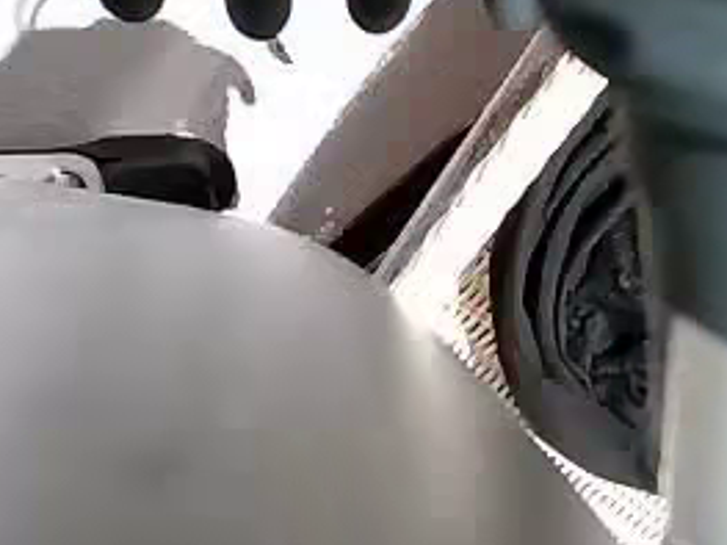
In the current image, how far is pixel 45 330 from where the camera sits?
128mm

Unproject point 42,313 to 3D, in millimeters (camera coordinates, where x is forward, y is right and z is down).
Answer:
(132, -51, 7)

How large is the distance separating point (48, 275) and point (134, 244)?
0.019m

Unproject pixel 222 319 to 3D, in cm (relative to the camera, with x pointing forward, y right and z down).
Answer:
(13.8, -2.3, 0.8)

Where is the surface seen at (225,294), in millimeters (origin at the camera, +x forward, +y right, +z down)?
(147, -24, 4)

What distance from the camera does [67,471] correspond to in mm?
103

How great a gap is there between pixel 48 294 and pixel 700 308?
0.324 ft

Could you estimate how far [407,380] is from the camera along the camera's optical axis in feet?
0.456

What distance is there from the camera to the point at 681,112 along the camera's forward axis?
70 mm

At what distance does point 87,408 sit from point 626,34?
82mm

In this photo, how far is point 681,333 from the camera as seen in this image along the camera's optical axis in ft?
0.296

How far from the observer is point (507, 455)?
0.431ft

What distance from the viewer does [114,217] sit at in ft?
0.565

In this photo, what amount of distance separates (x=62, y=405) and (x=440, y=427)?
55 mm

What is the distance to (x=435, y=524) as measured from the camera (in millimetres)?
110

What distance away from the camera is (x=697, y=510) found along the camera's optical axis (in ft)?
0.343
